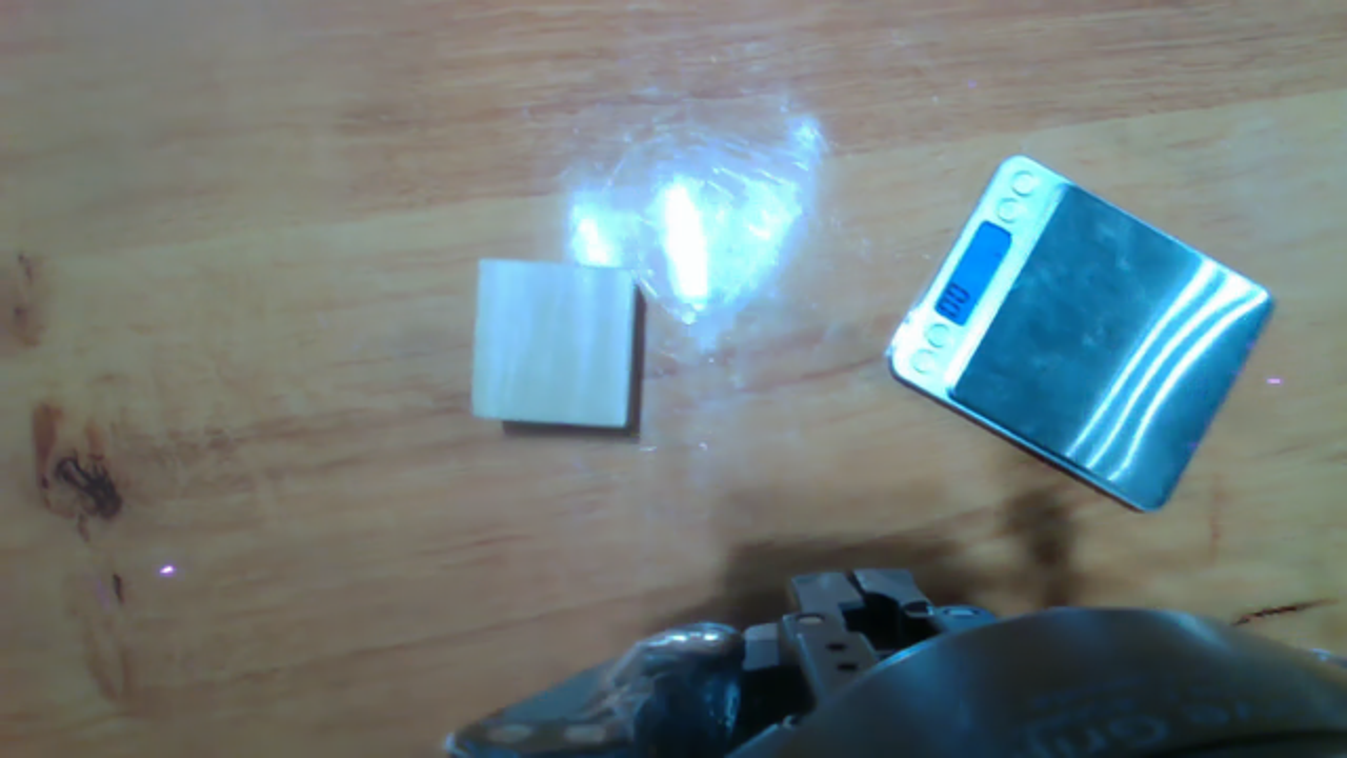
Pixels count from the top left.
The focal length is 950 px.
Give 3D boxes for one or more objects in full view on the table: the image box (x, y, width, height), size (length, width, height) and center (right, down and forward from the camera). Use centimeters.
- silver digital scale: [888, 156, 385, 356], [12.7, 10.5, 1.6], [16.9, -1.9, 40.1] cm

